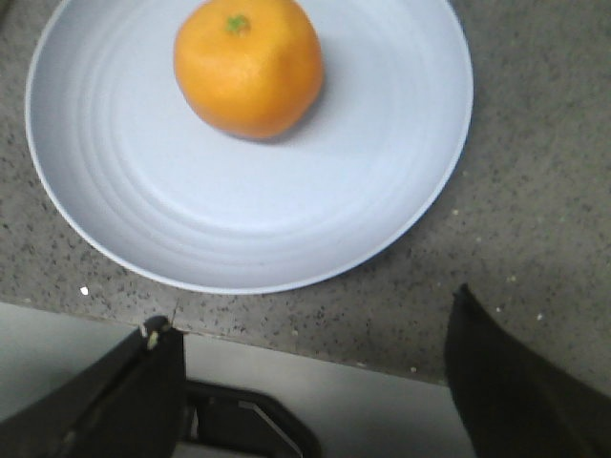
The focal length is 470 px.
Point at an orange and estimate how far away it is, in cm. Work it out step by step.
Pixel: (249, 72)
Opposite edges: (175, 69), (323, 69)
Span in pixels = 323 - 175 = 148 px
Actual span ≈ 7.0 cm
Distance = focal length · actual span / span in pixels = 470 · 7.0 / 148 = 22.2 cm
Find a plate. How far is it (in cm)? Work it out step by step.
Pixel: (200, 209)
Opposite edges: (30, 146), (461, 146)
Span in pixels = 461 - 30 = 431 px
Actual span ≈ 21.0 cm
Distance = focal length · actual span / span in pixels = 470 · 21.0 / 431 = 22.9 cm
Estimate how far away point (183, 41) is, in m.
0.219
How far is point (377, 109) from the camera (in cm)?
26.0
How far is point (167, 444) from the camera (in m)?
0.106
